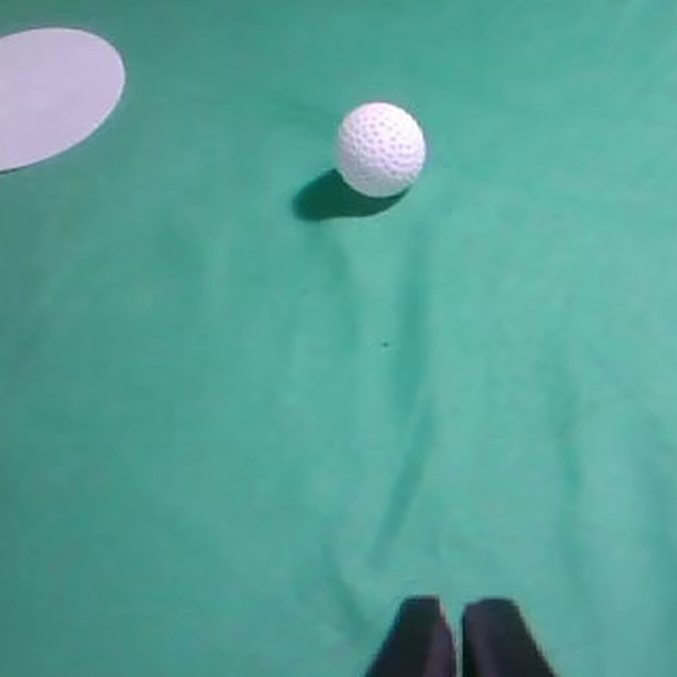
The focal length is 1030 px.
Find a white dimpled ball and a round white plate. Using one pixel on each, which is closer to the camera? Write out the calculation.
White dimpled ball: at (379, 146), depth: about 44.0 cm
Round white plate: at (24, 97), depth: about 59.2 cm
Comparison: 44.0 < 59.2
Closer to the camera: white dimpled ball
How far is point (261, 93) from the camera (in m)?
0.554
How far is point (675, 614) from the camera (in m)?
0.303
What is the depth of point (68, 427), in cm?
41.0
